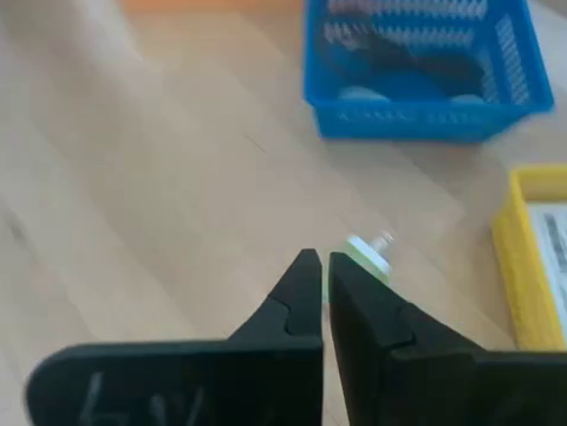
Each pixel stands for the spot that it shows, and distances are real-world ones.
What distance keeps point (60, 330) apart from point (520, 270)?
0.275 m

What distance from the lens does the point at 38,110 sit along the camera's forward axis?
11.92 inches

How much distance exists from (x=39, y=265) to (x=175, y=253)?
3.49 inches

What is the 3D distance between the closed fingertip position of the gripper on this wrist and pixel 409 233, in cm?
16.8

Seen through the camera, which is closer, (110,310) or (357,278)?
(357,278)

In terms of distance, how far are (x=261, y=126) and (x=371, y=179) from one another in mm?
92

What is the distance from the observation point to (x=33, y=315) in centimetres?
24.2

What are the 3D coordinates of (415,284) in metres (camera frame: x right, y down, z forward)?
(0.085, 0.046, 0.247)

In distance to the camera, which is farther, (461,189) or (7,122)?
(7,122)

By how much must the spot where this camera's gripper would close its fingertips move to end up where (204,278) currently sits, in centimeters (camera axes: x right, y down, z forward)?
(-6.4, 2.4, 14.1)

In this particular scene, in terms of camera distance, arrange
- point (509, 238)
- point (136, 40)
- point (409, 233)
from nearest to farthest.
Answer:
point (509, 238) → point (409, 233) → point (136, 40)

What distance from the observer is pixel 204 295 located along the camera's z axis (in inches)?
9.68

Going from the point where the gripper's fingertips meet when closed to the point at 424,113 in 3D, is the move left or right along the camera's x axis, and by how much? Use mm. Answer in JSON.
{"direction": "right", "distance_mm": 74}

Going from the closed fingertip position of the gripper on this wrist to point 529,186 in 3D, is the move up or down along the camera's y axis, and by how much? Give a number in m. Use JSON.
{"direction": "up", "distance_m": 0.034}

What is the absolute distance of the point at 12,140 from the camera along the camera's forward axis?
292 mm

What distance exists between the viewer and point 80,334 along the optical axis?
0.238 metres

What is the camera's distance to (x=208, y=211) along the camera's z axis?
0.268 meters

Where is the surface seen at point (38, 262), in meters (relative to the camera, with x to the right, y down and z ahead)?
(-0.161, 0.032, 0.256)

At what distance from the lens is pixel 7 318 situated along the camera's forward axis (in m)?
0.242

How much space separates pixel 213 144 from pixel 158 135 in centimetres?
4.2

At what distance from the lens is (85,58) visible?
12.70 inches

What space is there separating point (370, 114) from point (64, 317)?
0.752 ft

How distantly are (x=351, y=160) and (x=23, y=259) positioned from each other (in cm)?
23.4

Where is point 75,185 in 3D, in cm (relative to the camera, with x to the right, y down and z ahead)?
(-14.8, -2.0, 27.7)

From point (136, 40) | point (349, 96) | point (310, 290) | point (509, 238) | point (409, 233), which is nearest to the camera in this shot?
point (310, 290)

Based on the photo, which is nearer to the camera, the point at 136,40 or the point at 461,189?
the point at 461,189

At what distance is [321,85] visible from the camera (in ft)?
0.948
